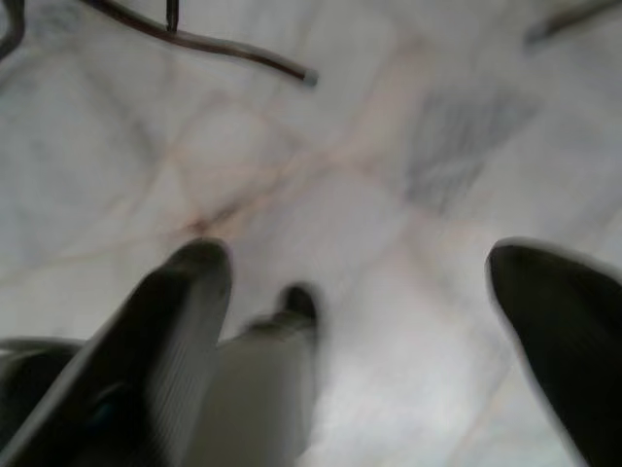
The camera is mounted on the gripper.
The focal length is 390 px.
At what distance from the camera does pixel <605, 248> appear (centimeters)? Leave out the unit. 61.2
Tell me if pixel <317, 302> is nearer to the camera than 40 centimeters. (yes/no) No
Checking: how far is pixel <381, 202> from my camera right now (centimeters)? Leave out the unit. 65.5
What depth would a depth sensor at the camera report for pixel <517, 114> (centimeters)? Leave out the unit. 65.2
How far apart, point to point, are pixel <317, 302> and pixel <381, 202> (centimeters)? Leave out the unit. 19.7
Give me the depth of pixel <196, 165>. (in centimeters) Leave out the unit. 70.6
